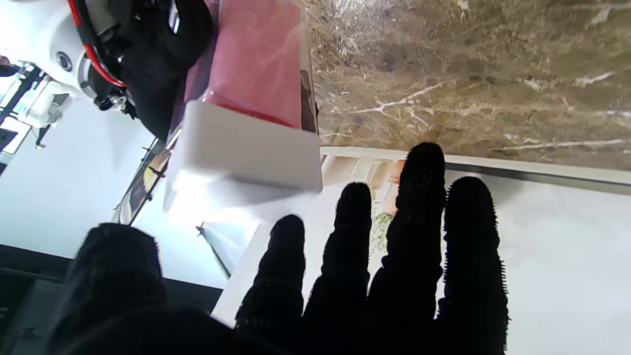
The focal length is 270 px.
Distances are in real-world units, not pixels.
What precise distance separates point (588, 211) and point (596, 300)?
13.7cm

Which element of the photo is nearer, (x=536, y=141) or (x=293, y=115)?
(x=293, y=115)

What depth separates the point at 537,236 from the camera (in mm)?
470

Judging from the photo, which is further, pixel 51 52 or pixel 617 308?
pixel 617 308

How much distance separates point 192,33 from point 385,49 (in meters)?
0.29

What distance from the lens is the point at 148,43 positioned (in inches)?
5.19

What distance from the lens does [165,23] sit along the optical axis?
0.378 feet

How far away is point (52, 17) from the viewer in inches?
6.51

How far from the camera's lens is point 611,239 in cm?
40.2

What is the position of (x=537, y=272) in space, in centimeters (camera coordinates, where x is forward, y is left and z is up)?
(44.9, -36.7, -15.3)

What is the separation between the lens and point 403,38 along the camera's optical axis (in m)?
0.32

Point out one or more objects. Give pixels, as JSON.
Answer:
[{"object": "cap", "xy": [246, 153]}]

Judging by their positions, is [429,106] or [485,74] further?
[429,106]

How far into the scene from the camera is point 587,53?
0.23 metres

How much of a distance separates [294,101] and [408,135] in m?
0.46

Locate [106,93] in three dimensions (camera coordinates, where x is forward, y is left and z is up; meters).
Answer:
(0.194, 0.155, 0.064)

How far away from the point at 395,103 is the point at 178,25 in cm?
40.1

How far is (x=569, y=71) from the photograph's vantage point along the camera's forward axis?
0.857 ft
